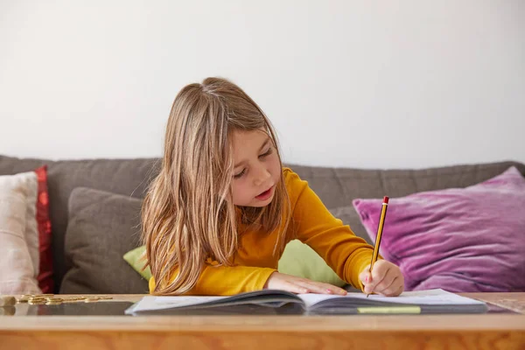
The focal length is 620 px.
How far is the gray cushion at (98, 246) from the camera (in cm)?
194.3
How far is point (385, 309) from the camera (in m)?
0.84
